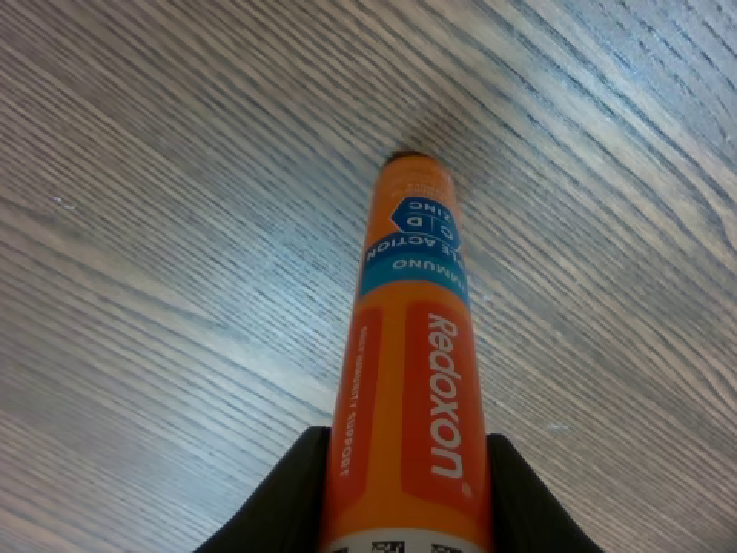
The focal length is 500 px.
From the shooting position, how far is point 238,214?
18.1 cm

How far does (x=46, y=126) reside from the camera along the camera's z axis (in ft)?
0.579

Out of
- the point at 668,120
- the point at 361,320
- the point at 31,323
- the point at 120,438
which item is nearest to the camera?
the point at 361,320

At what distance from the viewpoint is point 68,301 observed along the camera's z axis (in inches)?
8.35

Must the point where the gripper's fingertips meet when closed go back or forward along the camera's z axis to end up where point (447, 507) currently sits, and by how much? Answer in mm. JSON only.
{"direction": "back", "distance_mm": 28}

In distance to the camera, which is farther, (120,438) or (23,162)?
(120,438)

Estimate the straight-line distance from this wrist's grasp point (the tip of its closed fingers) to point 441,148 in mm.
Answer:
100

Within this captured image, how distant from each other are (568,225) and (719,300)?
2.47 inches

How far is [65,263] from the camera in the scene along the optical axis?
0.203m

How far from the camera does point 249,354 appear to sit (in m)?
0.211

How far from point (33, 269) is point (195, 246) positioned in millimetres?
72

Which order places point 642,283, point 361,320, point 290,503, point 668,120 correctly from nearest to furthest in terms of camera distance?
point 290,503 → point 361,320 → point 668,120 → point 642,283

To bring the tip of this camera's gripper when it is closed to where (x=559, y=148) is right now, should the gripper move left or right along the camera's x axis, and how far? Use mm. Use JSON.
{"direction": "right", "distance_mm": 54}

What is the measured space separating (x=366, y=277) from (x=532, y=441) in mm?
140

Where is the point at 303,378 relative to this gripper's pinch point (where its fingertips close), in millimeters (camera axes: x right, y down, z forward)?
(-33, 9, 118)

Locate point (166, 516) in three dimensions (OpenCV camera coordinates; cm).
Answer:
(-10.8, 12.9, 27.4)

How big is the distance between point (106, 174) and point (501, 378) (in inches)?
6.51

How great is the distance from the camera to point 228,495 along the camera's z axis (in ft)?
0.845

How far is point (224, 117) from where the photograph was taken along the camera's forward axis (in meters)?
0.165

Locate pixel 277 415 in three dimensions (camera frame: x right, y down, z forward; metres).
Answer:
(-0.040, 0.062, 0.226)

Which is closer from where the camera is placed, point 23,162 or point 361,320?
point 361,320

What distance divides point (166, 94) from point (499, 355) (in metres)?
0.149

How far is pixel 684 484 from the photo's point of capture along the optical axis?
21.0cm

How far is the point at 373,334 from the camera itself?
0.095 m

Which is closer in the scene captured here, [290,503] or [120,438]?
[290,503]

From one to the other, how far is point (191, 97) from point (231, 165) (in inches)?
0.94

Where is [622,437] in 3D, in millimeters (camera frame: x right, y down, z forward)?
(108, 68, 203)
